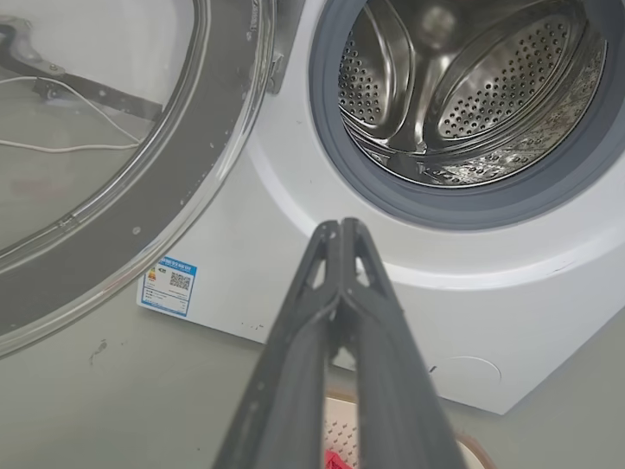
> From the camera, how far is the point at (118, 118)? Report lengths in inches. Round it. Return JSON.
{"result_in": 11}
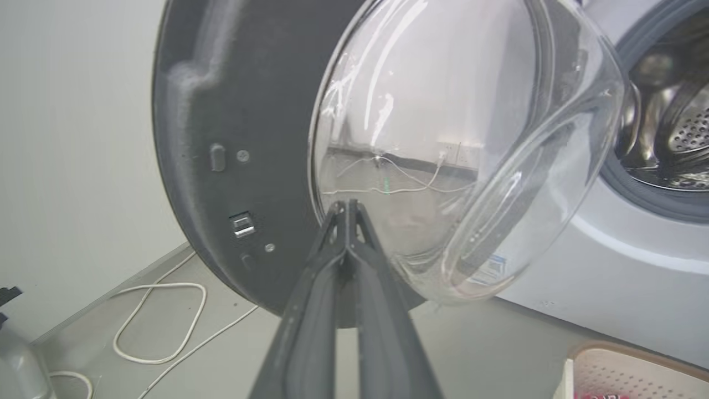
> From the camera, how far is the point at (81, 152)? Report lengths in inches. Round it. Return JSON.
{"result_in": 27}
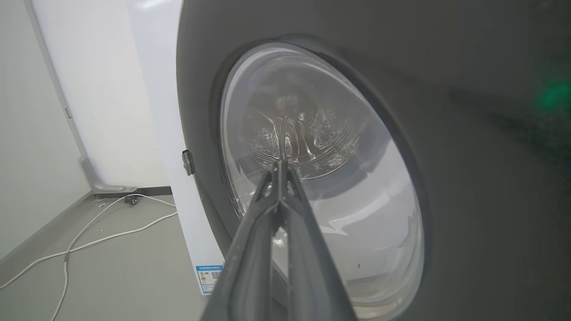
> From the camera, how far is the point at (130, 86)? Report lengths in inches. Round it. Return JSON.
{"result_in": 36}
